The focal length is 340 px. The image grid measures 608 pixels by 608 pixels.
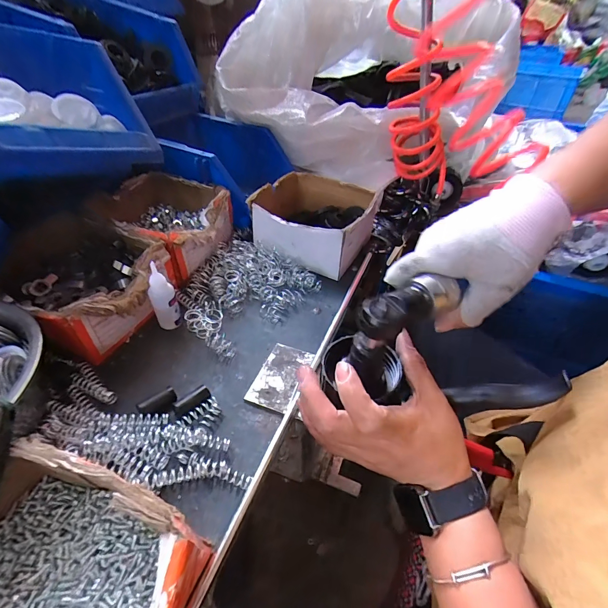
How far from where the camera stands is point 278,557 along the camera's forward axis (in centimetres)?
70.2

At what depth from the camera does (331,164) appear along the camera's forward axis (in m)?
0.561

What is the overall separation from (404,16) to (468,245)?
0.274 m

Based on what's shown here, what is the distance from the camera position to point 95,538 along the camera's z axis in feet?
0.729

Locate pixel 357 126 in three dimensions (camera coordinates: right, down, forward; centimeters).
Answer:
(7.6, -25.2, 47.8)

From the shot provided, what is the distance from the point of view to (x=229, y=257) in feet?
1.441

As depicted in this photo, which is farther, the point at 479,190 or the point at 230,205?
the point at 479,190

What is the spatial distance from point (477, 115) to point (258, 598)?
0.861 metres

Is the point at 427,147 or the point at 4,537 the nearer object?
the point at 4,537

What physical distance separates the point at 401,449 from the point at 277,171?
0.478 metres

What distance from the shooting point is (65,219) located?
1.266 feet

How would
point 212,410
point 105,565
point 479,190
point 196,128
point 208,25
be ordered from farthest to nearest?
point 208,25 → point 479,190 → point 196,128 → point 212,410 → point 105,565

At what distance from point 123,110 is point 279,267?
0.255 metres

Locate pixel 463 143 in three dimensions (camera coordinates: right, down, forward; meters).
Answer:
(0.214, -0.216, 0.451)

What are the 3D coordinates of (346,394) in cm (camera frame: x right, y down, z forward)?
(2.7, 5.8, 21.6)

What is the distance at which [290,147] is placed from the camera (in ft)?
1.694

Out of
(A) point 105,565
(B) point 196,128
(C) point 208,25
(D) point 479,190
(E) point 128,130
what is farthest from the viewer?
(C) point 208,25

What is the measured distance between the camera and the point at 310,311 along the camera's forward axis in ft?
1.332

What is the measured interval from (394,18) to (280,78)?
18.8 centimetres

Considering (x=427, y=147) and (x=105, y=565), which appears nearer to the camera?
(x=105, y=565)

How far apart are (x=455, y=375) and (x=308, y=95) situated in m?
0.471

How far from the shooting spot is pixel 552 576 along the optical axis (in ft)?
0.601

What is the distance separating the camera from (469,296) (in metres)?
0.247
